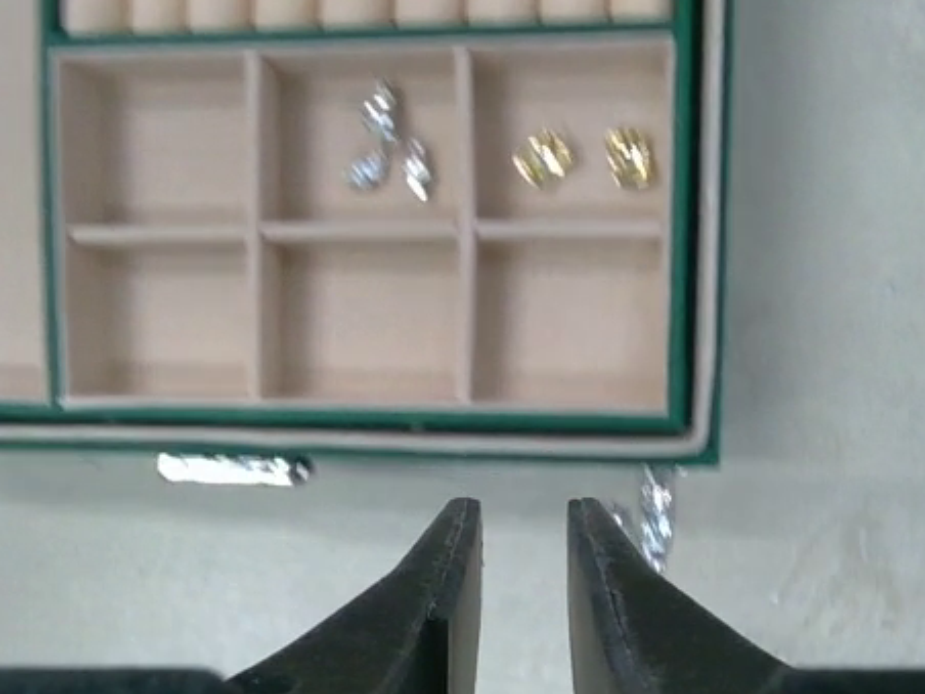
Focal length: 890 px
[request] Do the gripper's fingertips sit more than 200 mm away from the green jewelry box near column 91, row 263, measured in a straight line?
[reply] no
[request] Which way must the gold stud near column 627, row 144 move to reach the green jewelry box near column 91, row 263, left or right?
[reply] left
[request] The gold stud is the goal: which vertical direction on screen gets the green jewelry box near column 91, row 263 there?
[reply] up
